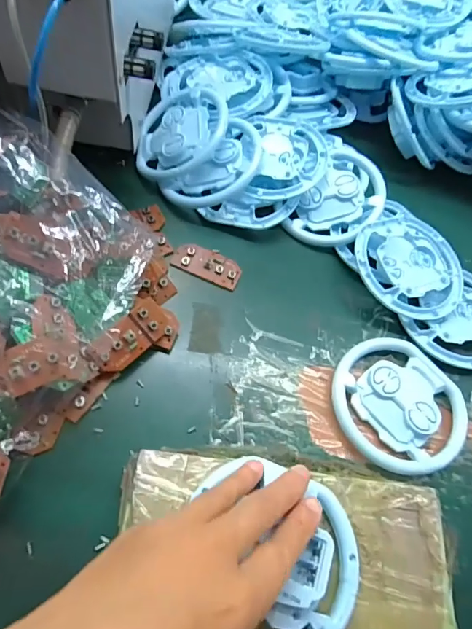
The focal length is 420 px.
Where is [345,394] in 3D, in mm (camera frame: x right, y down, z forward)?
(84, 61, 324)

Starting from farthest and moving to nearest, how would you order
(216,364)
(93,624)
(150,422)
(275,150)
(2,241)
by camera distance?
1. (275,150)
2. (216,364)
3. (150,422)
4. (2,241)
5. (93,624)

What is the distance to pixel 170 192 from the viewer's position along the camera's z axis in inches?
15.42

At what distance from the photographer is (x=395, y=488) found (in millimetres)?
285

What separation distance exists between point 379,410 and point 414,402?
0.091 ft

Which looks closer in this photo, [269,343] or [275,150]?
[269,343]

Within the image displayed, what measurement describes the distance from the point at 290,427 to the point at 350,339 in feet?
0.314

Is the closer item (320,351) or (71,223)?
(71,223)

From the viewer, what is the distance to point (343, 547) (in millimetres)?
251

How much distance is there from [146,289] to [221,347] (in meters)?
0.075

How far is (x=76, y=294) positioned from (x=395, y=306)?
0.856 feet

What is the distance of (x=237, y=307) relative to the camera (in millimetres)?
355

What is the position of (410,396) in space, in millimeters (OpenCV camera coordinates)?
(136, 64, 329)

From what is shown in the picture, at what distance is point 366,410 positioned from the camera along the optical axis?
0.326 m

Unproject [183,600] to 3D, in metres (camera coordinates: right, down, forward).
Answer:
(-0.020, 0.110, 0.161)

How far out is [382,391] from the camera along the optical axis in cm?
32.9

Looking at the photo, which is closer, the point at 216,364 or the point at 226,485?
the point at 226,485

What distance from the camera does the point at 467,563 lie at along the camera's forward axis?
29.2cm

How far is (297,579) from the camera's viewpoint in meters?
0.229

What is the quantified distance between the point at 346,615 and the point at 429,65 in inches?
19.48

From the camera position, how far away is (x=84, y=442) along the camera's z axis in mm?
283

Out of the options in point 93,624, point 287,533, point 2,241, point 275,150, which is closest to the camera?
point 93,624

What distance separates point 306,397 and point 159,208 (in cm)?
21.5
